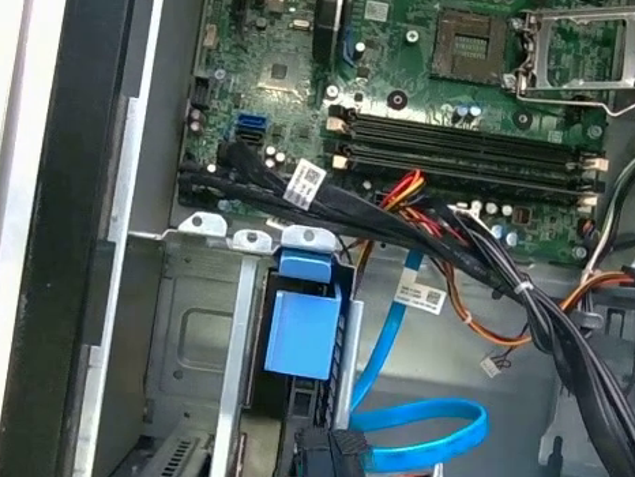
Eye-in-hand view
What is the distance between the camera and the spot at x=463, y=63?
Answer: From the viewpoint of this photo, the spot at x=463, y=63 is 32.3 centimetres away.
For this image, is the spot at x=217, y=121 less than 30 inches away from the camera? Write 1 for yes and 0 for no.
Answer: 1
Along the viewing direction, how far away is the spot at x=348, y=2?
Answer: The spot at x=348, y=2 sits 25.4 centimetres from the camera.
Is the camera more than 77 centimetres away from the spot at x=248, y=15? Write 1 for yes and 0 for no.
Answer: 0
